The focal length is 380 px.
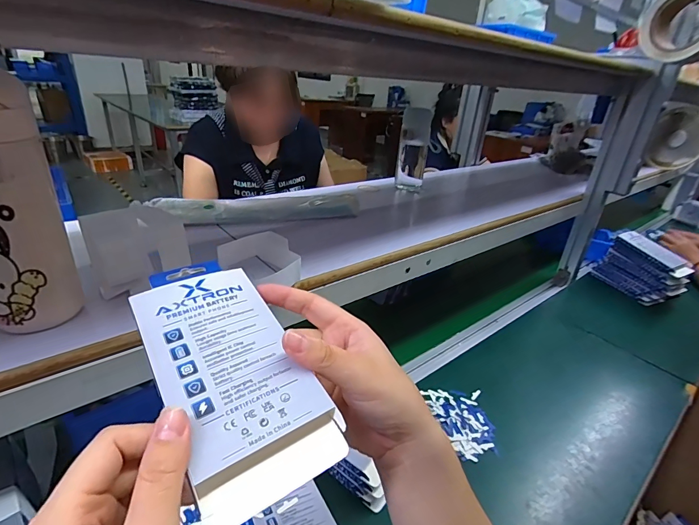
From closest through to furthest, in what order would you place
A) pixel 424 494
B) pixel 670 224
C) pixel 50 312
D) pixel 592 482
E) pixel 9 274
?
pixel 424 494
pixel 9 274
pixel 50 312
pixel 592 482
pixel 670 224

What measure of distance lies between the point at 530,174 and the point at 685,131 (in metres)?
0.68

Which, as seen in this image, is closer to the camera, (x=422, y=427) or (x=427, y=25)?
(x=422, y=427)

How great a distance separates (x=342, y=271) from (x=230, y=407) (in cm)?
26.9

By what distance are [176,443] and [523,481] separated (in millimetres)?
475

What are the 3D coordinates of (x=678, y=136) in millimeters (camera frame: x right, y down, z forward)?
(1116, -428, 1288)

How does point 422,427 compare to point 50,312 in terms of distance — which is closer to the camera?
point 422,427

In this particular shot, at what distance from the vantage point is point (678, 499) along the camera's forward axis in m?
0.89

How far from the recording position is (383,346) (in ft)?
0.89

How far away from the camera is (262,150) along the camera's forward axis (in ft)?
3.62

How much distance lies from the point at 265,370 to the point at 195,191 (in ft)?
2.99

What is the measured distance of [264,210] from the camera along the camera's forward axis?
58.8cm

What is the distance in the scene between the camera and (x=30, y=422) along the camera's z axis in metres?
0.31

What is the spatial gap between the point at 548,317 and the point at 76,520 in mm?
834

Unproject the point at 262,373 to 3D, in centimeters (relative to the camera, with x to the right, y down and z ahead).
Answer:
(-5.1, 6.4, 22.2)

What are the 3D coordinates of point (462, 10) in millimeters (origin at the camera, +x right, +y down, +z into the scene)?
(306, -683, 1030)

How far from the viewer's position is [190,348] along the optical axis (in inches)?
8.95

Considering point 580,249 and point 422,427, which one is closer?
point 422,427

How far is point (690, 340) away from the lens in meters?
0.87

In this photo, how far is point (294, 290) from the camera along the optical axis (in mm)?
281

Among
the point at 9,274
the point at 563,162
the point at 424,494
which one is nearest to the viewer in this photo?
the point at 424,494

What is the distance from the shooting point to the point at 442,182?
3.705ft

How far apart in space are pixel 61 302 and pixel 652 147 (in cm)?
169.2
